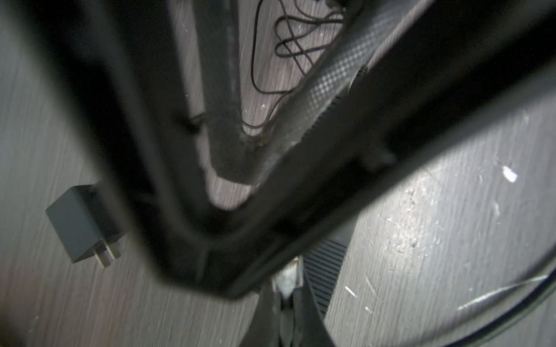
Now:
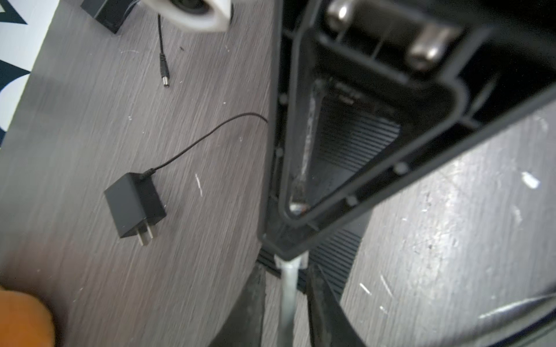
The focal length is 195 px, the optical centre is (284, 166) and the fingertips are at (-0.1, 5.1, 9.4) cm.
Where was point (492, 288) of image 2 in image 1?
[470, 280]
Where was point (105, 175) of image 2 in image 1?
[48, 187]
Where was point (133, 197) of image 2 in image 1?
[82, 214]
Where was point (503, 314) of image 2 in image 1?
[478, 304]
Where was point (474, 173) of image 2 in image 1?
[457, 169]
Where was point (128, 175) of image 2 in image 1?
[74, 189]
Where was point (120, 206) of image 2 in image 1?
[68, 225]
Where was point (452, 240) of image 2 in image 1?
[435, 237]
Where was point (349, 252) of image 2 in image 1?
[336, 262]
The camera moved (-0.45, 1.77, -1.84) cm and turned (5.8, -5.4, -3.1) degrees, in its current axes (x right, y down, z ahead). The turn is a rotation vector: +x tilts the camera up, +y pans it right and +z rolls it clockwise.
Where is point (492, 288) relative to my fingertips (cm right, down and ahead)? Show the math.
Same point in image 1: (470, 280)
Lens distortion: small
With the camera's turn undone = (470, 280) rotated by (-5.8, 5.4, 3.1) degrees = (517, 336)
Shift in y = 336 − 288 = 48 px
Pixels from centre = 336 − 166 = 170 px
Depth = (focal length × move down − pixels from centre × move ahead) / shift = (195 × 1.77 − 170 × (-1.84)) / 48 = (345.15 − (-312.8)) / 48 = 657.95 / 48 = 13.7 cm
Right of the camera ≈ 14.6 cm
Down from the camera ≈ 8.1 cm
Offset = (right, down, depth) − fingertips = (14.6, 8.1, 13.7) − (-0.1, 5.1, 9.4) = (14.7, 3.0, 4.3) cm
Is that point where the fingertips would close? no
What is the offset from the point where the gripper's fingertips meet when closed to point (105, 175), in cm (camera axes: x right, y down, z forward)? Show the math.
Same point in image 1: (48, 187)
Lens distortion: small
With the camera's turn undone = (48, 187) rotated by (-5.8, 5.4, 3.1) degrees = (85, 193)
Shift in x = 85 − 105 = -20 px
Pixels from centre = 85 − 284 = -199 px
Depth = (focal length × move right − pixels from centre × move ahead) / shift = (195 × (-0.45) − (-199) × (-1.84)) / (-20) = (-87.75 − 366.16) / (-20) = -453.91 / (-20) = 22.7 cm
Right of the camera = (x − centre x) × depth / focal length = (105 − 284) × 22.7 / 195 = -20.8 cm
Down from the camera = (y − centre y) × depth / focal length = (175 − 166) × 22.7 / 195 = 1.0 cm
Offset = (right, down, depth) − fingertips = (-20.8, 1.0, 22.7) − (-0.1, 5.1, 9.4) = (-20.7, -4.1, 13.3) cm
Is that point where the fingertips would close? no
